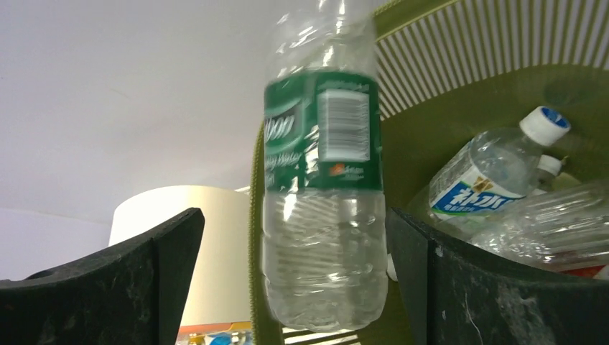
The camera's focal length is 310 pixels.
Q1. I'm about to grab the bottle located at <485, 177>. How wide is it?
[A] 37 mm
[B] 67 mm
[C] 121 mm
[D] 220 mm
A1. B

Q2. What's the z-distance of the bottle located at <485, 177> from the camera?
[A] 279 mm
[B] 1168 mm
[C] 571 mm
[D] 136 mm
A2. A

